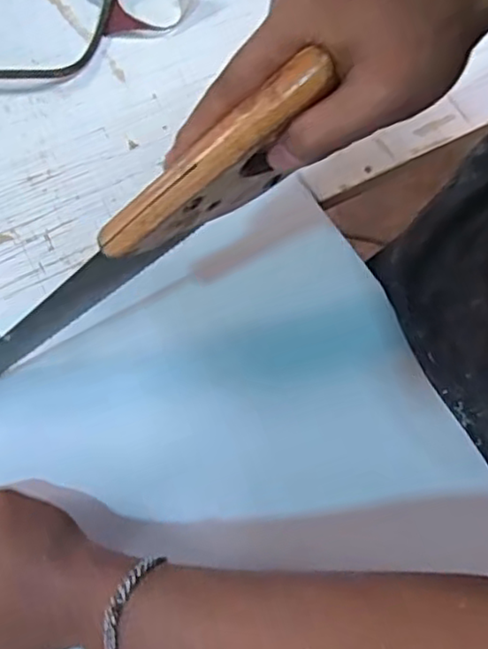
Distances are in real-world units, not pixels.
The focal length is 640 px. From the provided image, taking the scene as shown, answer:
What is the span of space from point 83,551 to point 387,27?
0.957 ft

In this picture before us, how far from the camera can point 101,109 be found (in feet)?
1.795

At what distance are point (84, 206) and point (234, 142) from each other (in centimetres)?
25.2

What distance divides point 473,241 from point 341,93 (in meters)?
0.197

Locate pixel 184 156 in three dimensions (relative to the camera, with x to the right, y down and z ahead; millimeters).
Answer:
(-30, -80, 304)

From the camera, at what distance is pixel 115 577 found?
327 millimetres

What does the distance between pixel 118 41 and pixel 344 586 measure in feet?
1.641

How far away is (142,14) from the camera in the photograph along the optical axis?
1.926 feet

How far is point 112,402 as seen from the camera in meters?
0.448

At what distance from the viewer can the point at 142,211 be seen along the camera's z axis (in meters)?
0.310

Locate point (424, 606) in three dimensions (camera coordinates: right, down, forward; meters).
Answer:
(0.067, 0.108, 0.255)

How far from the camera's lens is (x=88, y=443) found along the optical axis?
43.5 centimetres

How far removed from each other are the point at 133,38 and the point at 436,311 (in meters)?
0.362

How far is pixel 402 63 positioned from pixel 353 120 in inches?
1.16

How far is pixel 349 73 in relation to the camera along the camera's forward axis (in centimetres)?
28.2

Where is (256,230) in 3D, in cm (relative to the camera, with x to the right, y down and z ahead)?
(0.7, -7.4, 51.1)

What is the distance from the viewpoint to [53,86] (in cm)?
54.4

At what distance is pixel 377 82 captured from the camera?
0.930 feet
